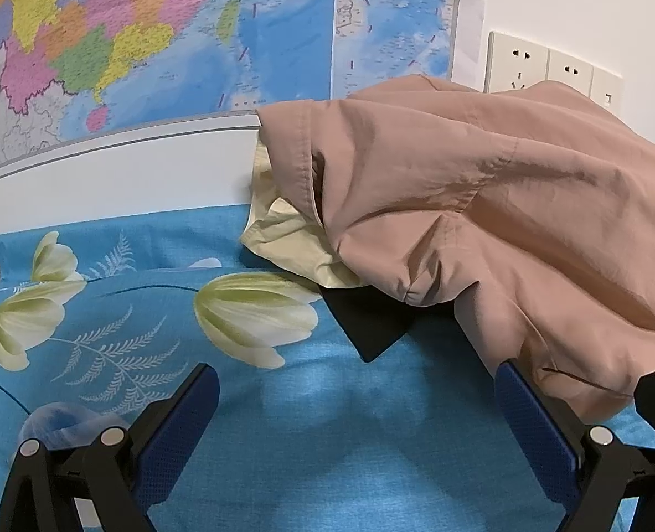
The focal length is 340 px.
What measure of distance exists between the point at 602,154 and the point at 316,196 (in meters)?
0.244

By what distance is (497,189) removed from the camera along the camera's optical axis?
8.36 inches

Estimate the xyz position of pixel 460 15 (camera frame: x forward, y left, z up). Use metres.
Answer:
(0.273, -0.139, 0.277)

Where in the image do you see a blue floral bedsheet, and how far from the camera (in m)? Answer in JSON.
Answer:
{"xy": [299, 469], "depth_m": 0.194}

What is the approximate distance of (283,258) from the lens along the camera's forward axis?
316 millimetres

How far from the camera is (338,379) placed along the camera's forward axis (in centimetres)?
25.9

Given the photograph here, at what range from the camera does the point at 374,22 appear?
28.3 cm

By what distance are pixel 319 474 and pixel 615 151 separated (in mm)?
340

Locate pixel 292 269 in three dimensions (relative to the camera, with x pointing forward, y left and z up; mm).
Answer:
(316, 33, -4)

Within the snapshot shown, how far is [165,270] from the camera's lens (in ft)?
1.253

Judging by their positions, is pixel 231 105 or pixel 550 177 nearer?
pixel 550 177

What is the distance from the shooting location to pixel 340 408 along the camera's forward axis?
0.237 meters

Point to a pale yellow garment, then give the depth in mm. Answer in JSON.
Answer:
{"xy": [288, 241], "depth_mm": 308}

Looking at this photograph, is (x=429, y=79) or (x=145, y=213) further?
(x=145, y=213)

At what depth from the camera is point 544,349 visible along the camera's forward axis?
208mm

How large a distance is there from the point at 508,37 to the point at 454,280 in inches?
12.25

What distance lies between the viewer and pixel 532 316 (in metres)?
0.211

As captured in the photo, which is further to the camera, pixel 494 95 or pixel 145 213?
pixel 145 213

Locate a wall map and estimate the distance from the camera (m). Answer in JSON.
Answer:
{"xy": [160, 14], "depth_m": 0.249}

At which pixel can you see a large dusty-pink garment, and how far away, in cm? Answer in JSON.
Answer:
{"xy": [509, 219], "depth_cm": 22.0}

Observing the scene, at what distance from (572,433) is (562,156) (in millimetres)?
187
